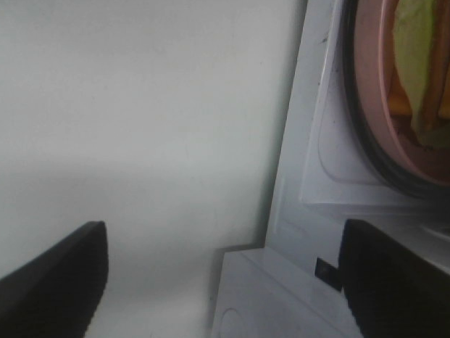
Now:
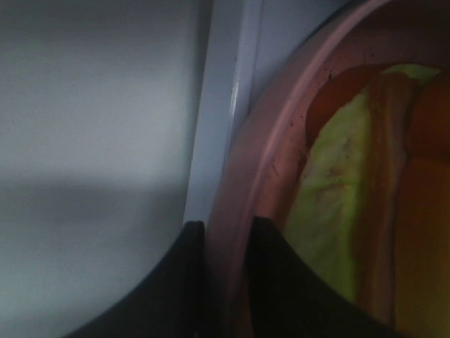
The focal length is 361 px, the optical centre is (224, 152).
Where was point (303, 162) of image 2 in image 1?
out of view
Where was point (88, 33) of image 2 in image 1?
out of view
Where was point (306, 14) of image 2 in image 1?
out of view
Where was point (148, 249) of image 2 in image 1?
[275, 39]
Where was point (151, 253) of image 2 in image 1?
[277, 42]
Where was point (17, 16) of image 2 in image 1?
out of view
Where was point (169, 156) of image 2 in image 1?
out of view
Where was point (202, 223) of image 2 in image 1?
on the gripper
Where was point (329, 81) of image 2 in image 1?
out of view
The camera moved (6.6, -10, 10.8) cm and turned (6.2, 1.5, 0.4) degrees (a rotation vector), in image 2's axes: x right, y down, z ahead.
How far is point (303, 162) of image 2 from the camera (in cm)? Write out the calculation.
Same point in image 1: out of view, so can't triangulate
Depth: about 13.5 cm
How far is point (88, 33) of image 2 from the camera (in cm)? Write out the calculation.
Same point in image 1: out of view, so can't triangulate
Depth: about 15.2 cm
